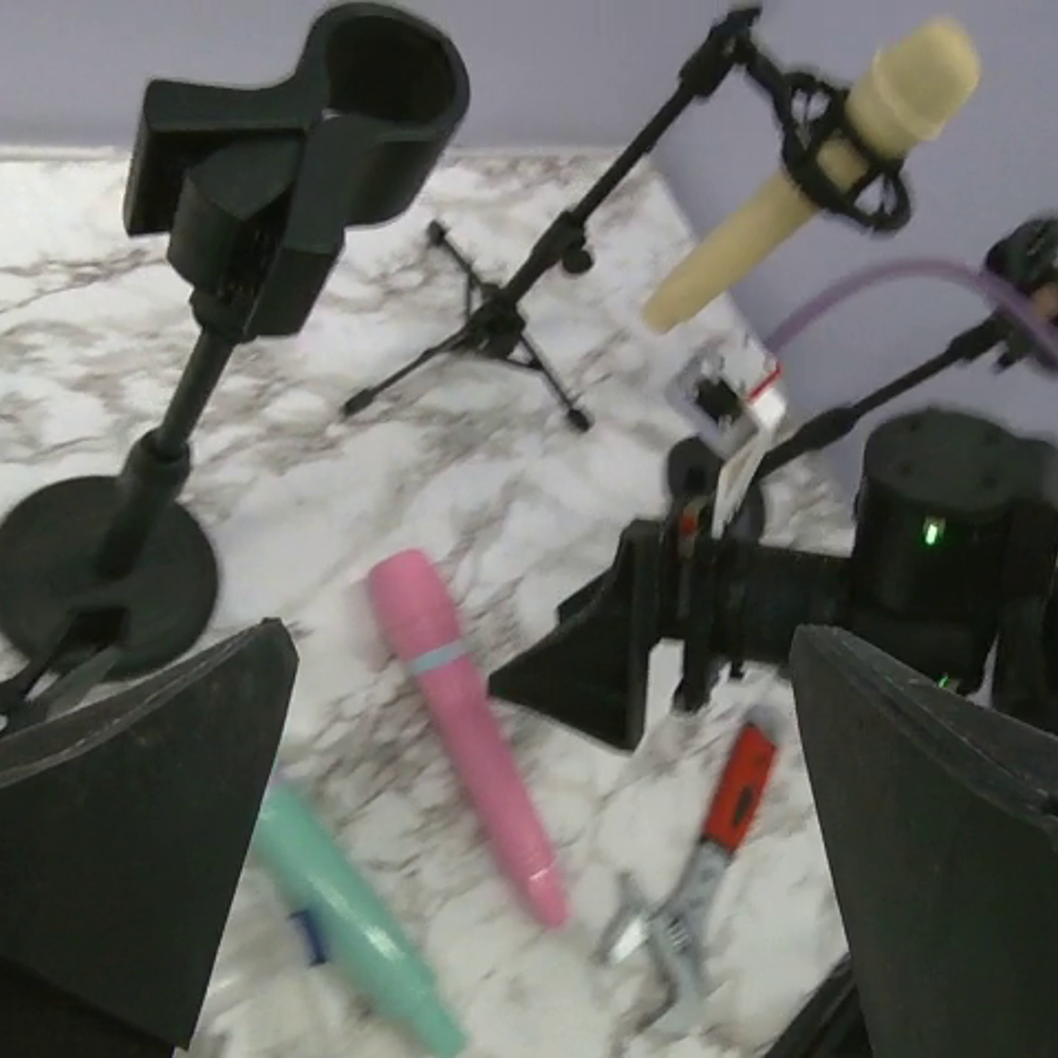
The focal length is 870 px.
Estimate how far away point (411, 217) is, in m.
0.671
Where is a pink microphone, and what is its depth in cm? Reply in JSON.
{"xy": [413, 607], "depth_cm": 49.7}
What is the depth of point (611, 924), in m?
0.537
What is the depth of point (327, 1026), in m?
0.427
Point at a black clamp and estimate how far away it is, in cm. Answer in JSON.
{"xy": [1026, 258], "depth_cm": 54.8}
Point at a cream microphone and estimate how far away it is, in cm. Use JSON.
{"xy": [922, 78], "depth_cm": 40.6}
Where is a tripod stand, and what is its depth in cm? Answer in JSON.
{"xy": [492, 331], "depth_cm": 59.5}
